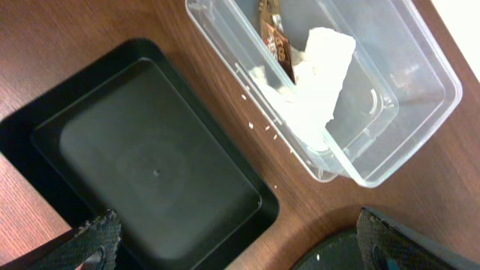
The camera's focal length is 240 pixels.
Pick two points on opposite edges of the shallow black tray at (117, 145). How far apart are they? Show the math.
Actual span ≈ 19.4 cm
Edge pixels: (72, 226), (211, 117)
Span in the image = √((211 - 72)² + (226 - 117)²) = 177 px
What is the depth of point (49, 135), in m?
0.28
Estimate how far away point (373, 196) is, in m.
0.38
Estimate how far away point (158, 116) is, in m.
0.31
